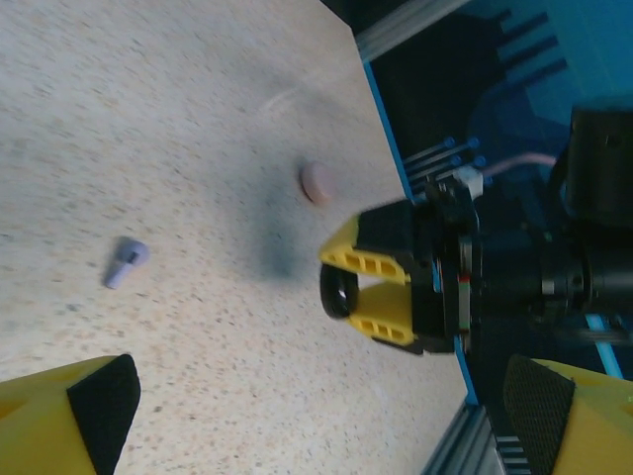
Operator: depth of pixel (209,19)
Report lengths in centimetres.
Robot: Around 37.8 cm.
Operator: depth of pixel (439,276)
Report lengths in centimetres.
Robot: Around 24.1 cm.
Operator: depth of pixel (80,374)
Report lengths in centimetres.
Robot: Around 8.0 cm.
